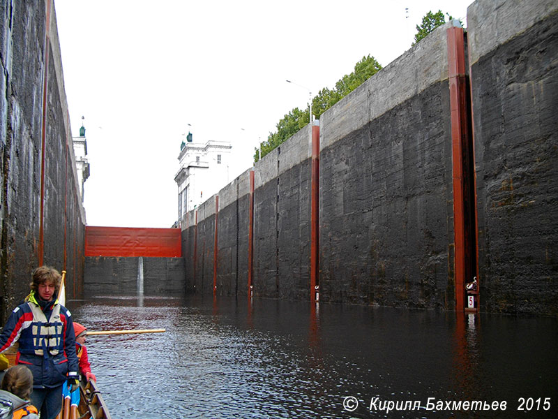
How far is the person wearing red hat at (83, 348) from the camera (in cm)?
337.3
